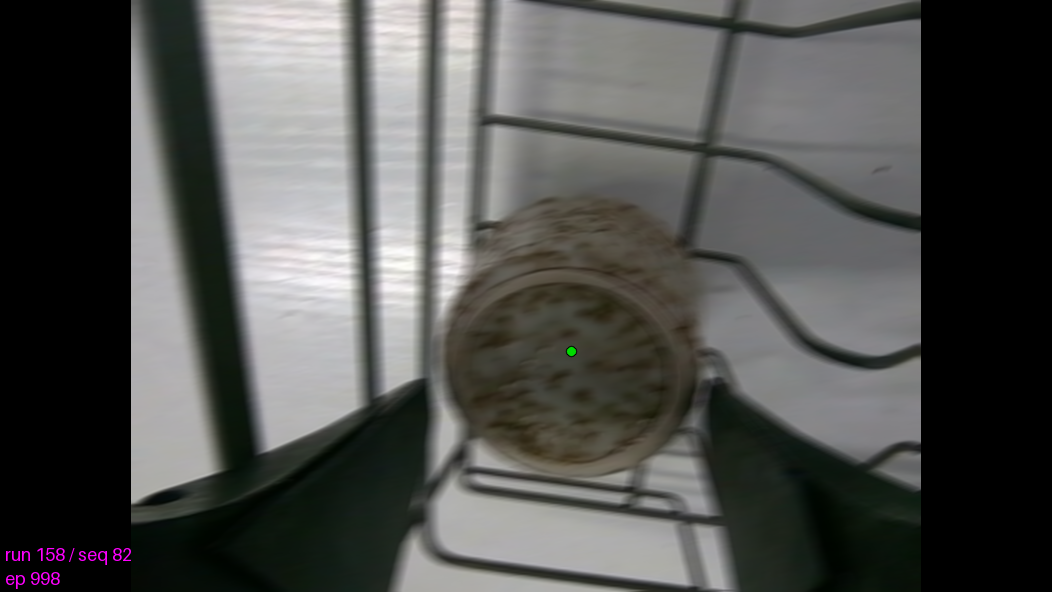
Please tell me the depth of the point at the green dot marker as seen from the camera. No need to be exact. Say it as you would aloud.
Fourteen centimetres.
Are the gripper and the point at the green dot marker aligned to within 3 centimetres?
Yes.
